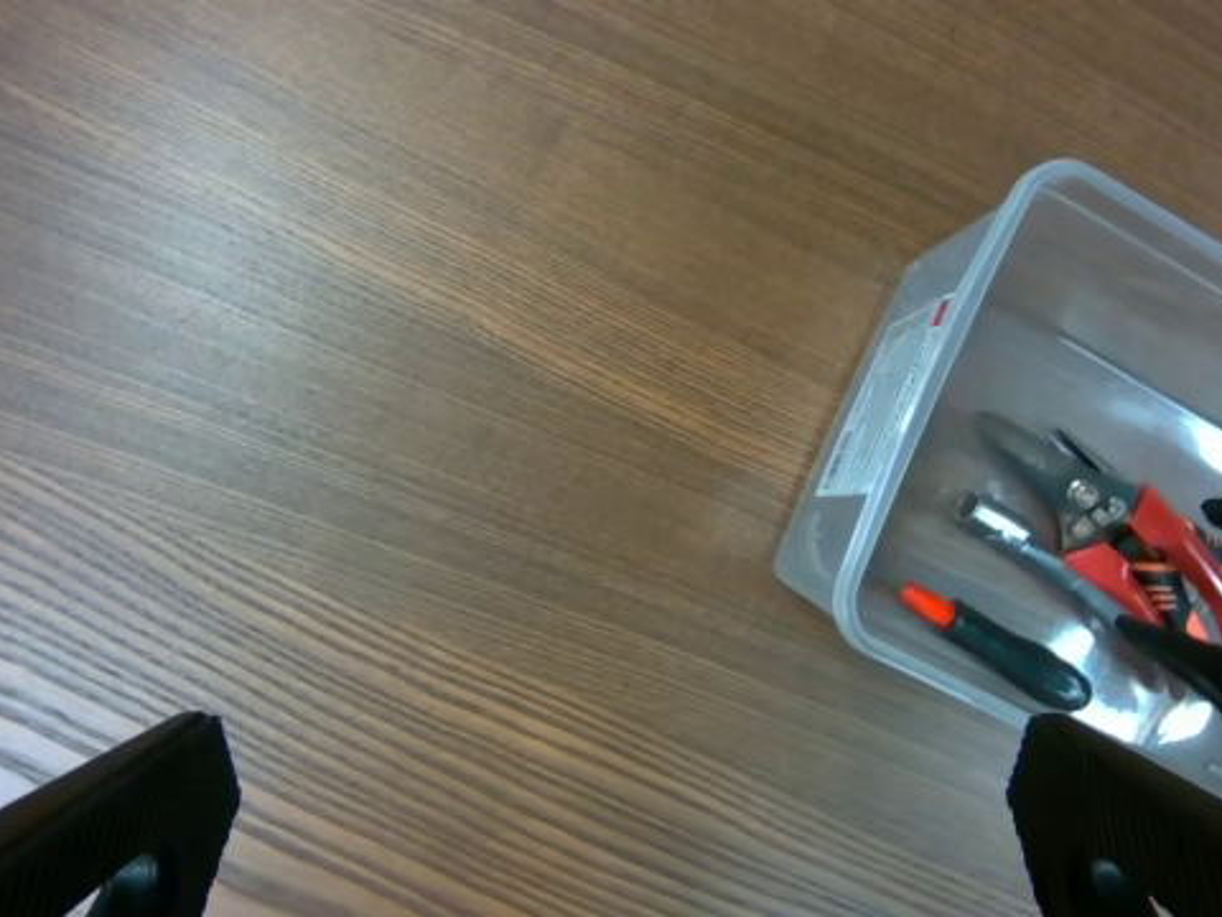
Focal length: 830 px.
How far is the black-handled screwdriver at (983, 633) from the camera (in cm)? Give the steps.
Physical size: about 9.6 cm
Edge pixels: (912, 583), (1085, 705)
Apparent size = sqrt((1085 - 912)^2 + (705 - 583)^2) = 212 px
Distance from the camera = focal length * physical size / apparent size = 830 * 9.6 / 212 = 37.6 cm
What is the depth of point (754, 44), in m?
0.37
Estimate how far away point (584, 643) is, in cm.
35.2
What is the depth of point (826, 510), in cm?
32.6
